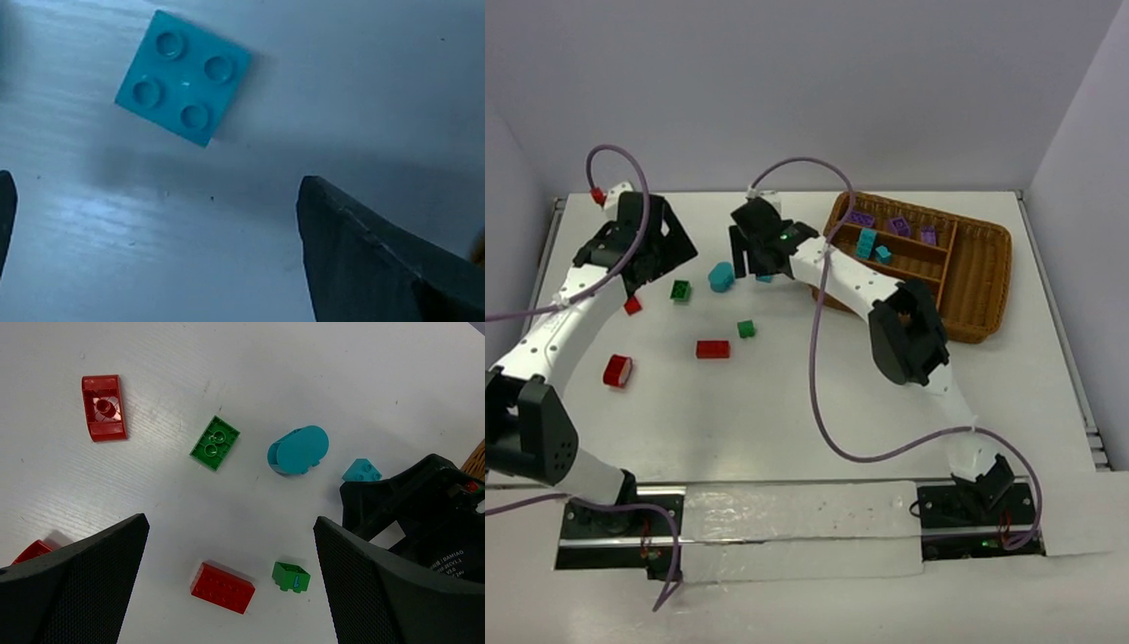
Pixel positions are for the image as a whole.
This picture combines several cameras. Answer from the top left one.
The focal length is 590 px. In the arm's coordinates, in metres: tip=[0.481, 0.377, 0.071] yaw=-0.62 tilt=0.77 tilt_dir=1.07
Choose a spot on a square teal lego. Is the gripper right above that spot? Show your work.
Square teal lego: at (184, 78)
Going straight down, the gripper lands at: (177, 155)
Error right in the picture ≈ 0.004 m
Error up in the picture ≈ 0.027 m
Picture right, in the arm's axes = (cos(yaw), sin(yaw)) = (cos(-0.62), sin(-0.62)) = (0.814, -0.581)
Picture up, in the arm's axes = (-sin(yaw), cos(yaw)) = (0.581, 0.814)
Move = error right · picture right + error up · picture up = 0.004 · (0.814, -0.581) + 0.027 · (0.581, 0.814) = (0.019, 0.020) m
New position = tip + move = (0.481, 0.377) + (0.019, 0.020) = (0.500, 0.397) m
Length of the move = √(0.019² + 0.020²) = 0.028 m
Lined up (within 0.02 m)? 0.028 ≥ 0.02, so no
